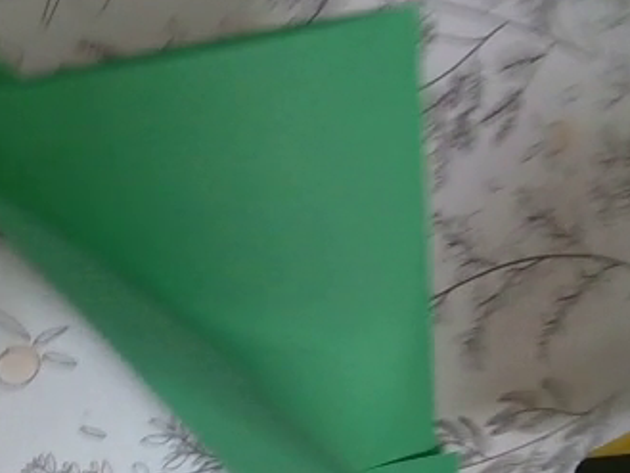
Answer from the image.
**Question:** What's the range from the camera to pixel x=464, y=460?
**Answer:** 212 mm

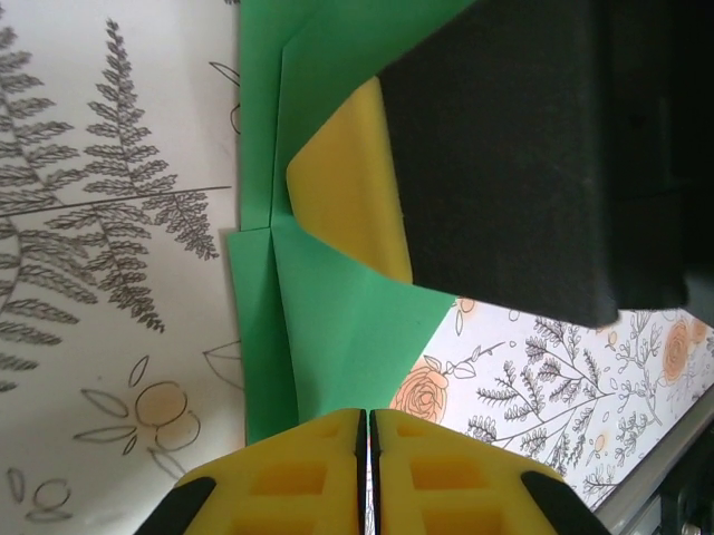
**Question:** What's the range from the camera to pixel x=234, y=144?
**Answer:** 99 mm

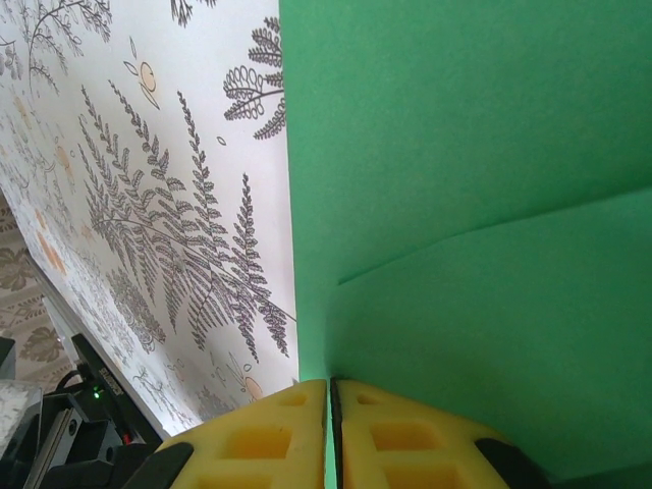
**Question:** What's the range from the camera to pixel x=280, y=302?
**Answer:** 99 mm

